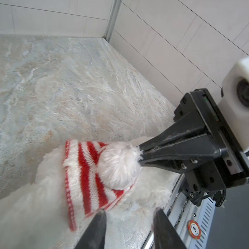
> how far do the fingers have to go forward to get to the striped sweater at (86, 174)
Close to 4.7 centimeters.
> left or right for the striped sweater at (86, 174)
The striped sweater at (86, 174)? left.
